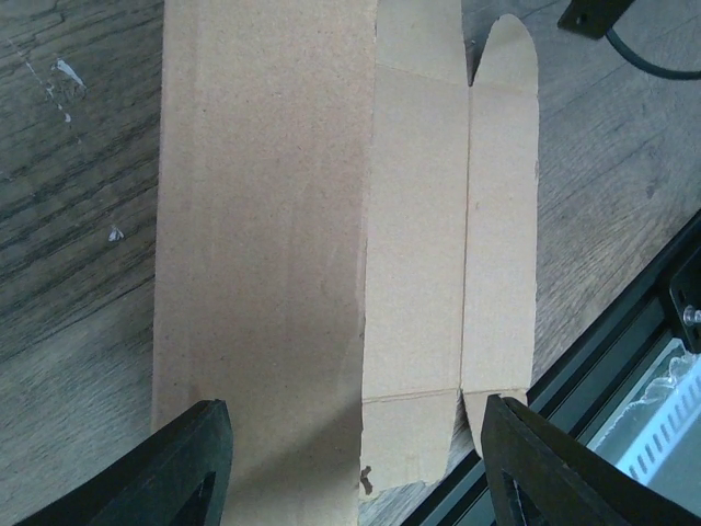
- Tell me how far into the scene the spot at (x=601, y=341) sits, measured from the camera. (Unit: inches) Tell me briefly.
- Somewhere near 11.6 inches.
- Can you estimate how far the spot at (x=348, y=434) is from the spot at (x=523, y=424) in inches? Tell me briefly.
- approx 1.6 inches
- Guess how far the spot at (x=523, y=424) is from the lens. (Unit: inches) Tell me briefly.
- Somewhere near 3.0 inches.
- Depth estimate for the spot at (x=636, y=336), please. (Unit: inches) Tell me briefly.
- It's 12.2 inches away.
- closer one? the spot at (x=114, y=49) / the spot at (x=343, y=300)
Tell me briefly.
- The spot at (x=343, y=300) is the nearer one.
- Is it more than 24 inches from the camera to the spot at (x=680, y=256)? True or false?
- false
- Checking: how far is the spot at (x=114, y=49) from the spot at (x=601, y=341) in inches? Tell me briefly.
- Looks like 12.9 inches.
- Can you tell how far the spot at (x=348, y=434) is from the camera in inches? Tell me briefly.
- Maybe 3.9 inches.
